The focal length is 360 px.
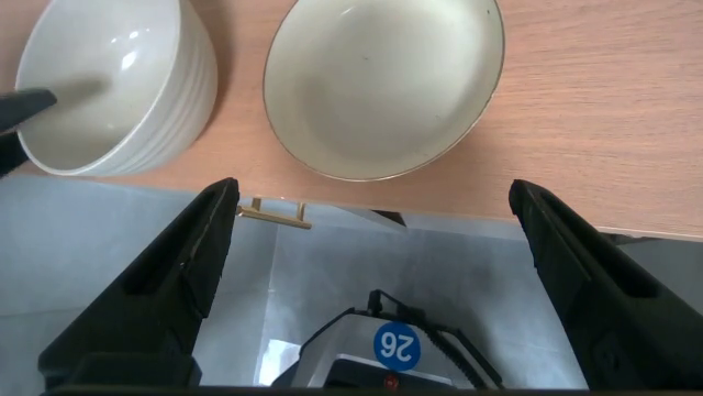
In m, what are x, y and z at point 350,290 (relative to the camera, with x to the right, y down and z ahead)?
(0.002, 0.272, 1.018)

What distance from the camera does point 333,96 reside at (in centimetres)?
25.9

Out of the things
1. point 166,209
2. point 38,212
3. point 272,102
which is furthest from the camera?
point 166,209

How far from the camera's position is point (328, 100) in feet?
0.851

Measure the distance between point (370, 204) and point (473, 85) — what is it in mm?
98

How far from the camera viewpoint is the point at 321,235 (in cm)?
106.4

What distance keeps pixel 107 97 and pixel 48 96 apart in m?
0.040

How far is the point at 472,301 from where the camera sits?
2.961ft

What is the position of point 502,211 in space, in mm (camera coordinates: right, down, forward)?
(87, 10, 205)

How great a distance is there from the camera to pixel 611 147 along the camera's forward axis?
0.193 metres

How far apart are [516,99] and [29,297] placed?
0.697 meters

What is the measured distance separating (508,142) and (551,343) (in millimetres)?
817

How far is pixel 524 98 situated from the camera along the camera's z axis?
0.215 m

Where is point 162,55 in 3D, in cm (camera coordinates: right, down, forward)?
(-16.4, -12.2, 31.2)

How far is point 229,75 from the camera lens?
0.302m

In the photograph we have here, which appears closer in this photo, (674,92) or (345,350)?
(674,92)

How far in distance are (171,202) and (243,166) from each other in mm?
554

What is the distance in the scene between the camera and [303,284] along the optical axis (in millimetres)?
1071

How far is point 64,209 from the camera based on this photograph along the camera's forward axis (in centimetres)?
56.7

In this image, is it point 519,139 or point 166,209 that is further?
point 166,209

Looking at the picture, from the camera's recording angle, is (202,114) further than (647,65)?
Yes

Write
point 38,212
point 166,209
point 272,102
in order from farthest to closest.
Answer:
point 166,209
point 38,212
point 272,102

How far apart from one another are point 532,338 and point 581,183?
2.623 feet
